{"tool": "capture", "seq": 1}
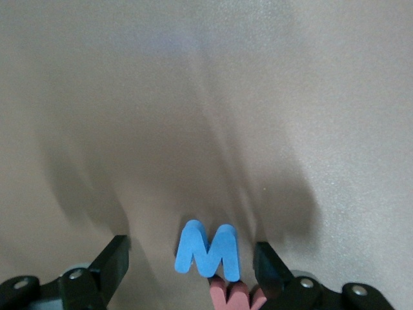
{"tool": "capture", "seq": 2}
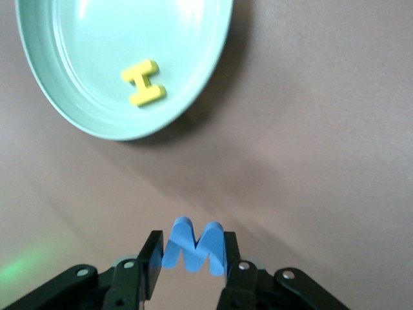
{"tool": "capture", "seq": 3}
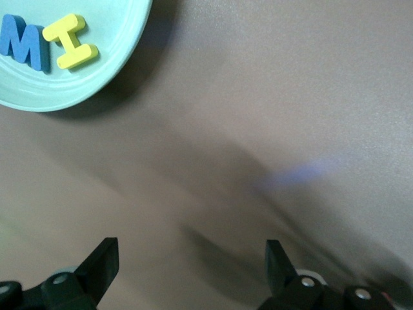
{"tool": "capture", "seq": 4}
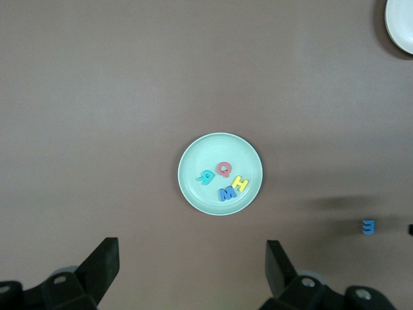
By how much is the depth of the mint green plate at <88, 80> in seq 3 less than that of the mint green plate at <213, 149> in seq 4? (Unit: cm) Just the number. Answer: 41.7
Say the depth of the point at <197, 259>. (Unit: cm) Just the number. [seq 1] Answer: 14.3
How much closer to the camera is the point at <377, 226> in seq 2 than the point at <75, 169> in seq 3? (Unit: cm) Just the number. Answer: 5.3
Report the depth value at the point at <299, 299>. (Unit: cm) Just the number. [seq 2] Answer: 9.4
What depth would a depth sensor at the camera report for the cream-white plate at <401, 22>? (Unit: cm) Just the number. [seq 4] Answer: 55.3
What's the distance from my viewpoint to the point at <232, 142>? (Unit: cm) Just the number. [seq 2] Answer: 19.4
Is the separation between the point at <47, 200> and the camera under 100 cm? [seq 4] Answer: yes
